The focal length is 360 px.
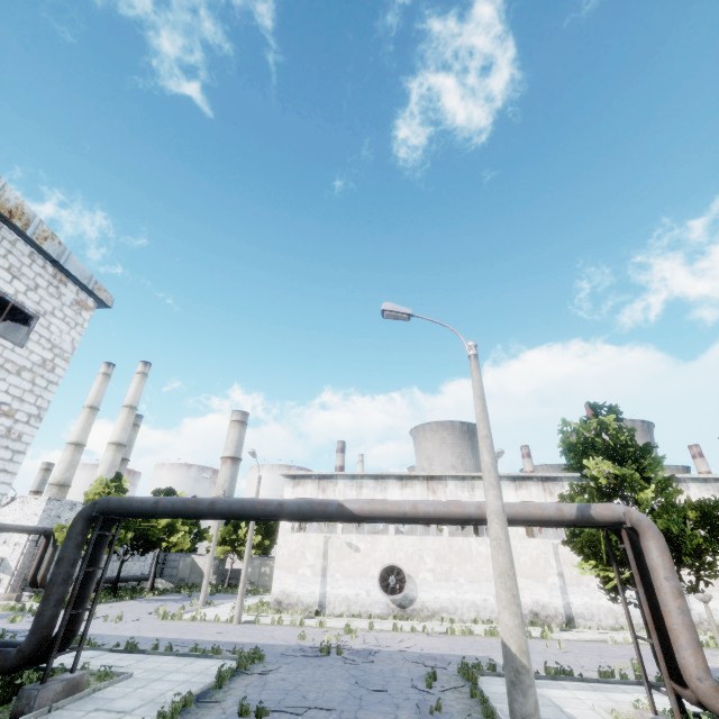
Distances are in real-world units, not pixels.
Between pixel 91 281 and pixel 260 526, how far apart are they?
45368mm

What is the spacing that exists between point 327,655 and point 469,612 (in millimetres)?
13801

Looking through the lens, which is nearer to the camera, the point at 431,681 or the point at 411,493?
the point at 431,681

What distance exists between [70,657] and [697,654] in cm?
2102

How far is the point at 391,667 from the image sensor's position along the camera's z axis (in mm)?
14406

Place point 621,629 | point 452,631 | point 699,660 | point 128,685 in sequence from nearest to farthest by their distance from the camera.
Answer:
point 699,660 → point 128,685 → point 452,631 → point 621,629

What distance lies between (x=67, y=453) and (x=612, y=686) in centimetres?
6934

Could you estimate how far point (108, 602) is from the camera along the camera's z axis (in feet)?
97.5

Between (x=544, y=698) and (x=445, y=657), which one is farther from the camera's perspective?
(x=445, y=657)

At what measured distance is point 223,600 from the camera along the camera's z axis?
3344 centimetres

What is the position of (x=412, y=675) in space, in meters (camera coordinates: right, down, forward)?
(2.01, 11.89, 13.52)

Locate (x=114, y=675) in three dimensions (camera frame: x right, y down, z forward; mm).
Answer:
(-8466, 10907, 12398)

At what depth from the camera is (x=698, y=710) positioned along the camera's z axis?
11.1 metres

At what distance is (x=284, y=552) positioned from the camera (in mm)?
27953

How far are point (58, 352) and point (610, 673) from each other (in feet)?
72.9

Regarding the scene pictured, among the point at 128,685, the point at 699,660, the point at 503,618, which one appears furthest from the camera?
the point at 128,685

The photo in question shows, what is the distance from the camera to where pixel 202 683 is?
12008 mm

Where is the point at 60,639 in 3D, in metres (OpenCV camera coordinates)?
(-8.49, 7.95, 10.20)

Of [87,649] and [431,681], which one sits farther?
[87,649]

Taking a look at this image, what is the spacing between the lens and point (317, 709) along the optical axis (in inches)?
404

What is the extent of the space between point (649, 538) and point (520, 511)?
3320 mm

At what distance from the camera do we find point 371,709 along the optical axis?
1038 cm

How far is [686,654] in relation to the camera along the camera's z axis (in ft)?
28.0
